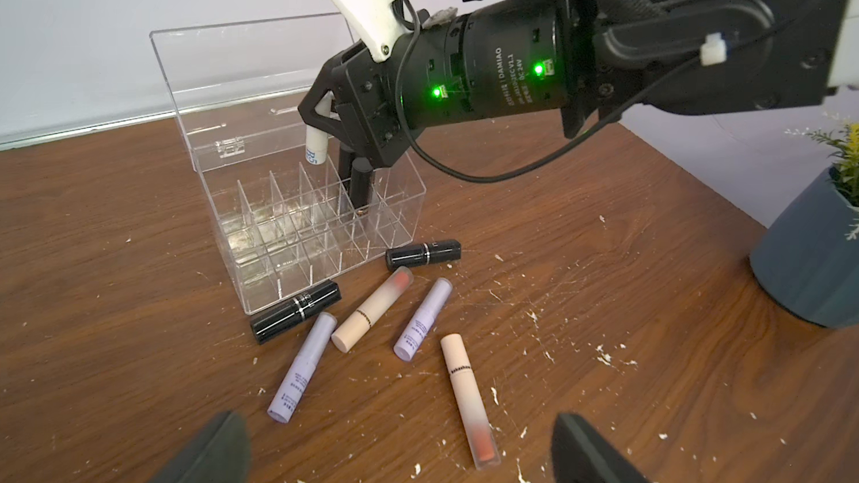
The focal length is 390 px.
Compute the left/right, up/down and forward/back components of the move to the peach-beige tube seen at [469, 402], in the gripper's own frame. Move 2.3 in to the right, 6.9 in down and 5.4 in forward.
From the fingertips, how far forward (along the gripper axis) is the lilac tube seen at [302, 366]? 5.8 in ahead.
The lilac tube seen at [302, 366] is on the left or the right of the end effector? Left, that's it.
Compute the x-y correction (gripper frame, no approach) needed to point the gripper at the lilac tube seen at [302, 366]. To center the lilac tube seen at [302, 366] on the tool axis, the gripper moves 2.7 in to the left and 5.9 in down.
